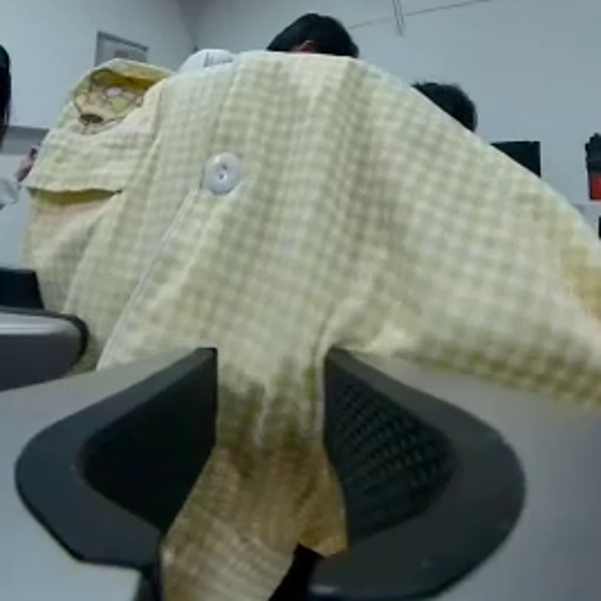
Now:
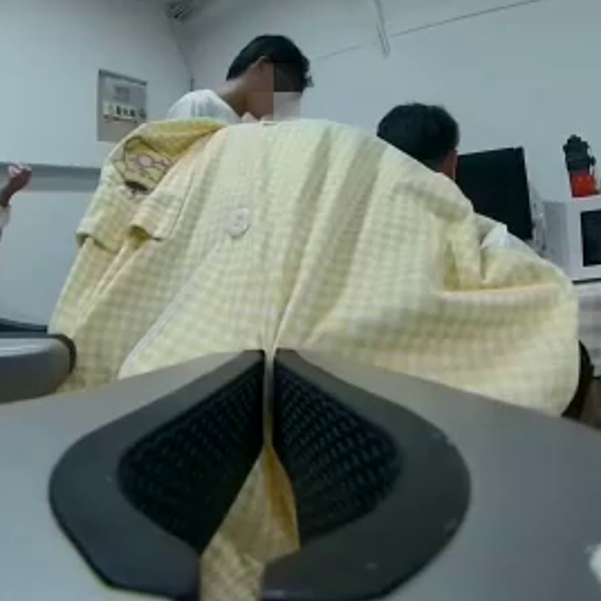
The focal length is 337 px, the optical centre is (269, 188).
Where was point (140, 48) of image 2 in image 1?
[143, 12]
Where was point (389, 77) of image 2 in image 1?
[404, 54]
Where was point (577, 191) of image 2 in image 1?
[596, 194]
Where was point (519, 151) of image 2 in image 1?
[535, 145]
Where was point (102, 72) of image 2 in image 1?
[101, 35]
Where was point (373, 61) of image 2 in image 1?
[387, 38]
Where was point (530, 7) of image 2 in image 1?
out of view
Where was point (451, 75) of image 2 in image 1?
[470, 58]
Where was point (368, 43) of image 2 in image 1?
[384, 20]
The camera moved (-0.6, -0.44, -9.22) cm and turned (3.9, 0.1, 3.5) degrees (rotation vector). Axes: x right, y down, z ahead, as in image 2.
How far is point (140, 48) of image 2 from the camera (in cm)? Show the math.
In image 1: (143, 12)
Lens distortion: too large to triangulate
Estimated depth ≈ 269.8 cm
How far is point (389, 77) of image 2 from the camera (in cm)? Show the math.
In image 1: (404, 54)
Lens distortion: too large to triangulate
Estimated depth ≈ 210.4 cm
